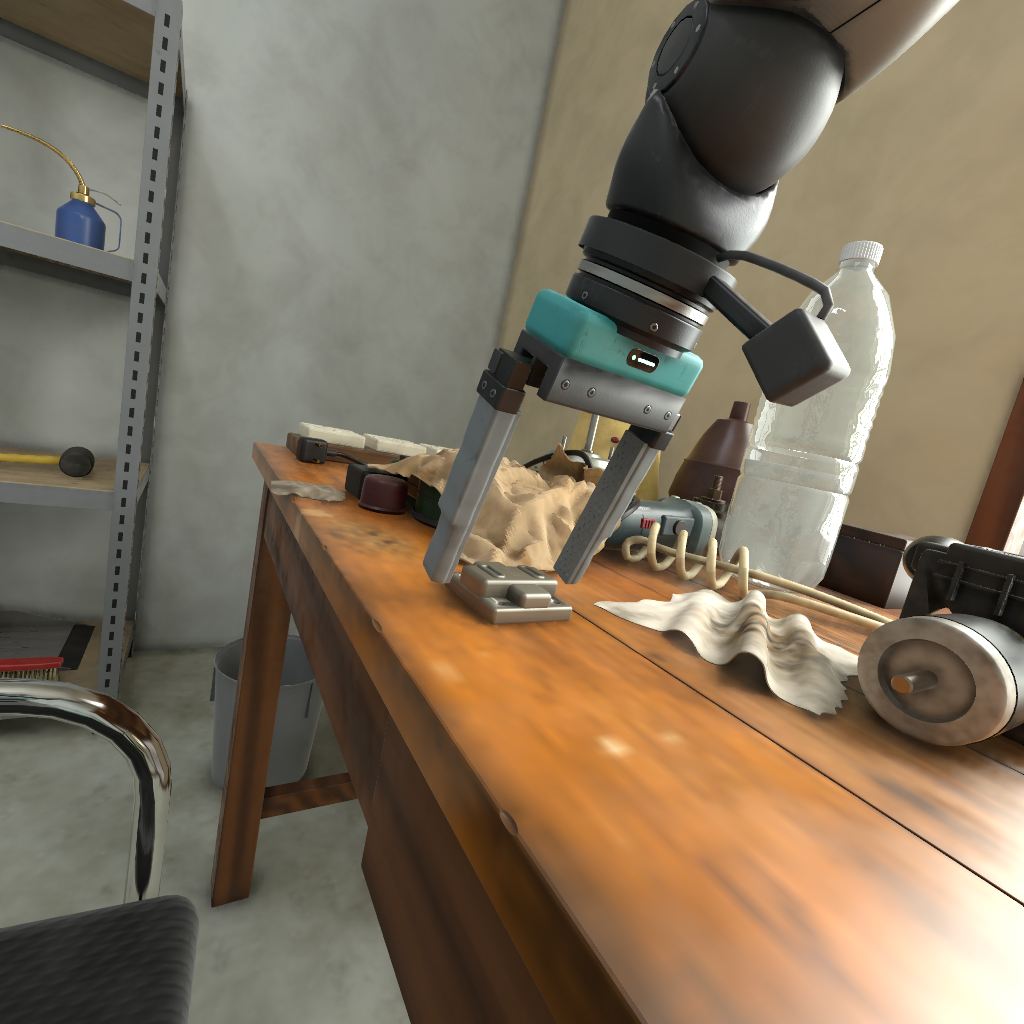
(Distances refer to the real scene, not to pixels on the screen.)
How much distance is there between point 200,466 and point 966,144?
177.4 cm

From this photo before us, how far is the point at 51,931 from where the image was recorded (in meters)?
0.349

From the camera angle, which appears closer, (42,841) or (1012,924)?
(1012,924)

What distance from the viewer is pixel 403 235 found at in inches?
63.06

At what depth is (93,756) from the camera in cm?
108.7

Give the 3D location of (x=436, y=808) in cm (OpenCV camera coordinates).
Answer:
(-2.8, 10.9, 18.6)

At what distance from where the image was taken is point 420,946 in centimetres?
18.7

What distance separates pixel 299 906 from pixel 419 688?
969mm

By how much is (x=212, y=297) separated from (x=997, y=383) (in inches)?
66.46

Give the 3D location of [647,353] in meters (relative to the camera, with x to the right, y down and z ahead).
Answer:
(0.060, -0.070, 0.223)

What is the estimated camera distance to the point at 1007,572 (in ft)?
0.851

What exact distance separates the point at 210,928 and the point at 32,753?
0.607 m

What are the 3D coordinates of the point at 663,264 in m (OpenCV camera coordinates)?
(0.057, -0.094, 0.192)

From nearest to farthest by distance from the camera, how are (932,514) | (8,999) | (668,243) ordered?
(668,243) → (8,999) → (932,514)

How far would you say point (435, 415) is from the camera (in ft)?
5.902

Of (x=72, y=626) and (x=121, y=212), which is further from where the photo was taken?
(x=72, y=626)

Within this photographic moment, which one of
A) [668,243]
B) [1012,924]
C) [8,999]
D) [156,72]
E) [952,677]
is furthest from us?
[156,72]

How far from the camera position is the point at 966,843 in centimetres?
16.3

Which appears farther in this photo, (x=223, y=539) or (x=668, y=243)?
(x=223, y=539)

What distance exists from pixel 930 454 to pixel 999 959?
2.655ft

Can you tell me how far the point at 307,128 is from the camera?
140.9cm

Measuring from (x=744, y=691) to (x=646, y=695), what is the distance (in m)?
0.060

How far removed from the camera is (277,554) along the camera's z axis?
61.3 centimetres
